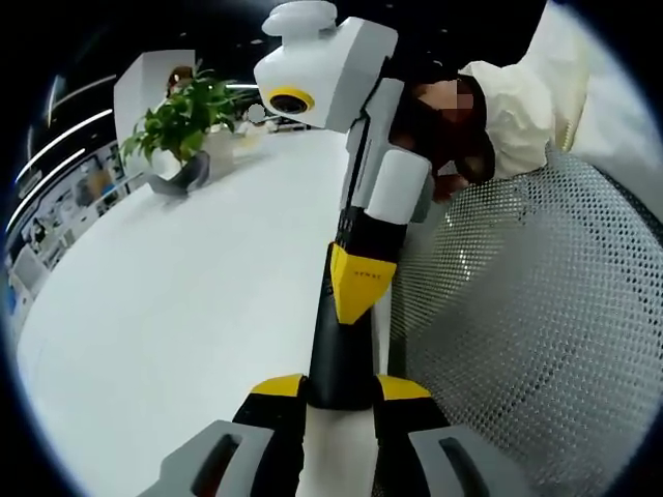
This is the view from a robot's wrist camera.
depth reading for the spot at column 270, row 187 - 37.2 cm
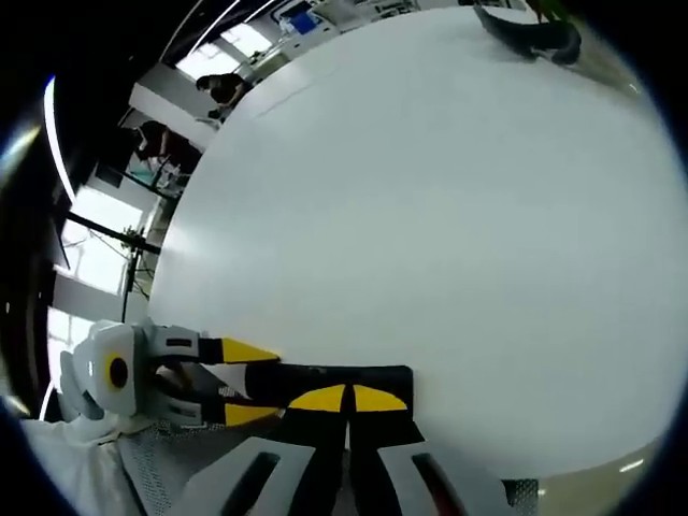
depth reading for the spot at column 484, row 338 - 11.1 cm
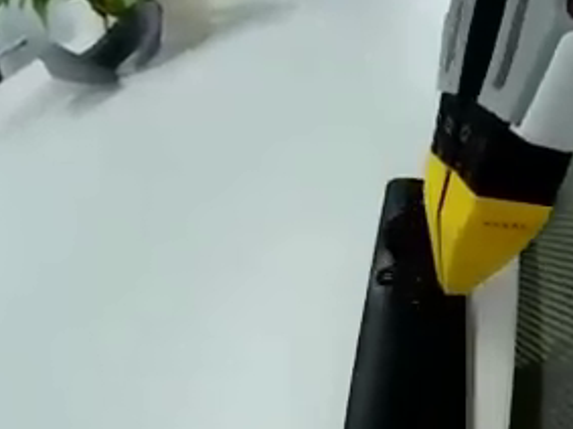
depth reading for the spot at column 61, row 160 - 35.1 cm
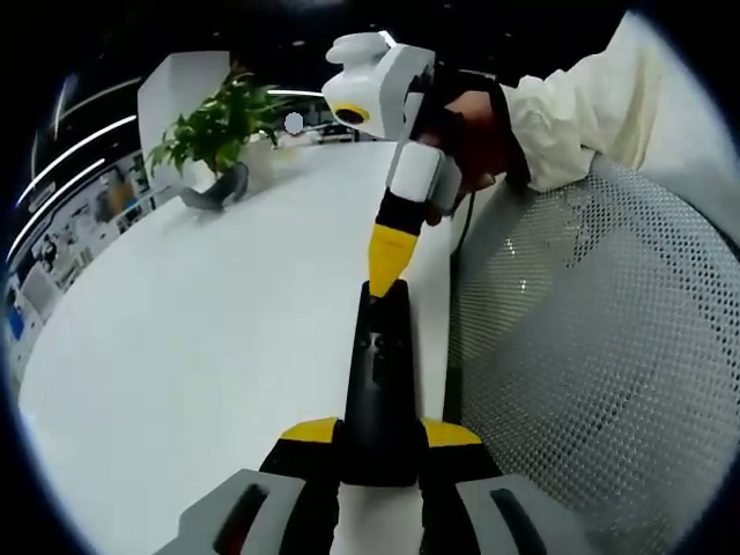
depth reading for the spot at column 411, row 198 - 11.8 cm
